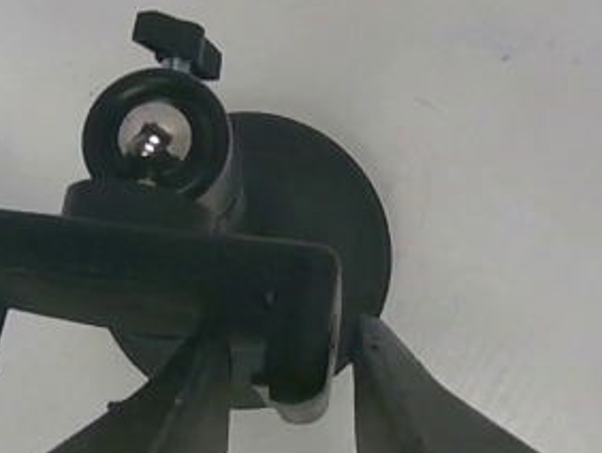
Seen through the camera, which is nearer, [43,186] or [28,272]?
[28,272]

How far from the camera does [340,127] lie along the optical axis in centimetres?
32.8

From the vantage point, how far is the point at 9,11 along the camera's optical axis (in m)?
0.339

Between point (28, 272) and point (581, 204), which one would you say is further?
point (581, 204)

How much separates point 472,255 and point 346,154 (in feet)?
0.202

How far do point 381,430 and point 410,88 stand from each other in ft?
0.807

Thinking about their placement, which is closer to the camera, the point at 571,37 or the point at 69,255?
the point at 69,255

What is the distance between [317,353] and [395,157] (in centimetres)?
21.0

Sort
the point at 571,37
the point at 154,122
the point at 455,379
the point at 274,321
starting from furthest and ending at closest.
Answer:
the point at 571,37 > the point at 455,379 > the point at 154,122 > the point at 274,321

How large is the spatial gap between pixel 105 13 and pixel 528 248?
192mm

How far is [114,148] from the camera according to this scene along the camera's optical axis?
151 millimetres

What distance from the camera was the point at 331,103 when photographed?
12.98 inches

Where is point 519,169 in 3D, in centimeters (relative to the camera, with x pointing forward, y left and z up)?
(32.4, -8.5, 2.2)

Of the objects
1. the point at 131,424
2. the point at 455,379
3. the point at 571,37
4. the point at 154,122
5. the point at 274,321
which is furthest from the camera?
the point at 571,37

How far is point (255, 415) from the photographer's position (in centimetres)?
31.1

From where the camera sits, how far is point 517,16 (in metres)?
0.334

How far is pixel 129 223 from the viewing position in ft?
0.452

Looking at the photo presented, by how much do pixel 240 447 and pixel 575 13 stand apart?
0.704 feet

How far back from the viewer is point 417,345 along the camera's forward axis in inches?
12.35

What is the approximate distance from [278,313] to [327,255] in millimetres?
12

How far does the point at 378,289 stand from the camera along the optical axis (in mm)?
310

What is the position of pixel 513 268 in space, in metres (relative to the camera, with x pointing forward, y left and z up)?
(0.317, -0.081, -0.016)

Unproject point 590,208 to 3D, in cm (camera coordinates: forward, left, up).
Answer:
(32.0, -11.1, 0.7)
